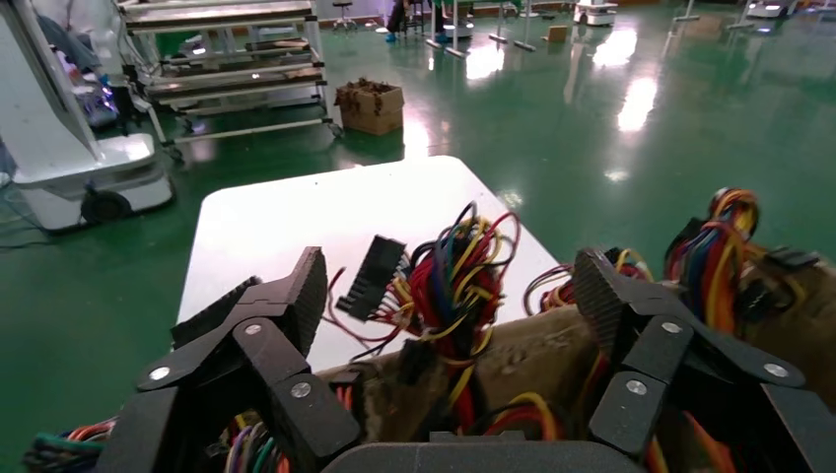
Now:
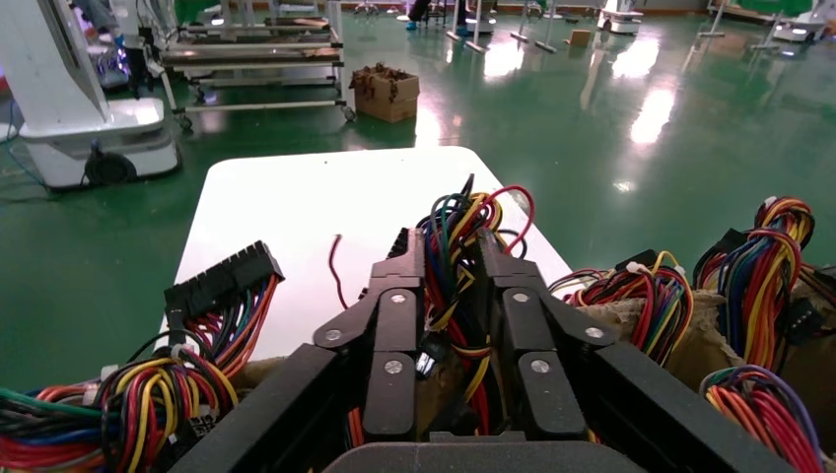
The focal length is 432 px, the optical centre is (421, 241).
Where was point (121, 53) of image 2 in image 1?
[107, 91]
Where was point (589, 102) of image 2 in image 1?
[572, 97]
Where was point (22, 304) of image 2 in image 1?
[29, 348]
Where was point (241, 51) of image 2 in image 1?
[224, 79]
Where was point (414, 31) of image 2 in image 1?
[394, 42]
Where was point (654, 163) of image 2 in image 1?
[641, 150]
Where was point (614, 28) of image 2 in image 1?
[590, 21]
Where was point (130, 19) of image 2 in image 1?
[113, 59]
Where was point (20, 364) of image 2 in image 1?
[32, 408]
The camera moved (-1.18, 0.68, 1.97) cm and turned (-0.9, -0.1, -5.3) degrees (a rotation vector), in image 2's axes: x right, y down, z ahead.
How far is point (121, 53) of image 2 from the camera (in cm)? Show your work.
Match in image 1: (107, 91)
Lens distortion: small
With the camera's turn undone = (107, 91) rotated by (0.9, 0.1, 5.3) degrees = (122, 55)
Disparity in y = 55 − 53 = 2 px, too small to triangulate
Depth ≈ 334.9 cm
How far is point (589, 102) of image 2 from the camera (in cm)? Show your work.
Match in image 1: (572, 97)
Lens distortion: small
With the camera's turn undone = (572, 97) rotated by (0.9, 0.1, 5.3) degrees = (587, 104)
Disparity in x = 587 − 589 = -2 px, too small to triangulate
Depth ≈ 352.2 cm
